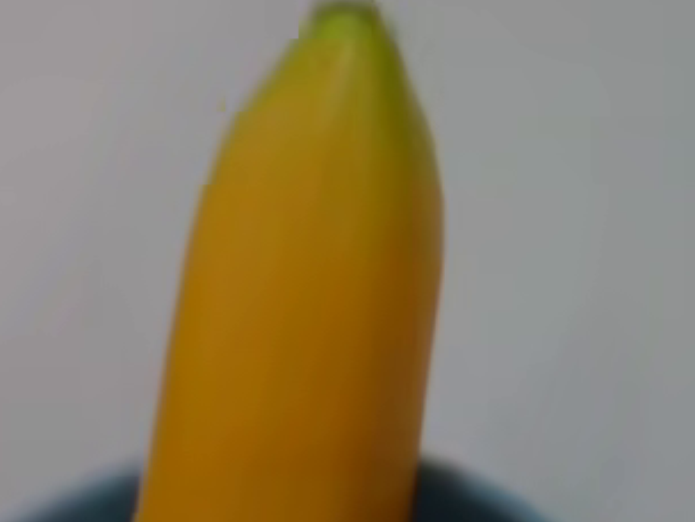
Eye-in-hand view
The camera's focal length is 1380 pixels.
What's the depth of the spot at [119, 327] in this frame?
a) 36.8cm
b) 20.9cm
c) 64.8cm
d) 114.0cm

a

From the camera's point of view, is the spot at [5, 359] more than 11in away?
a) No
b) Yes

b

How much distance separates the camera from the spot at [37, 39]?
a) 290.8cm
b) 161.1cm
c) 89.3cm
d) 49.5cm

d

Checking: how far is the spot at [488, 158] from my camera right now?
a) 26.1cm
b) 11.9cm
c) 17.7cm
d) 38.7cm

d

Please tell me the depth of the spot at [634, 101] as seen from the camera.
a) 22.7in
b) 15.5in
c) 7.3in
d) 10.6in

b

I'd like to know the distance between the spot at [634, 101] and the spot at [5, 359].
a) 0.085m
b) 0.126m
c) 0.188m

c

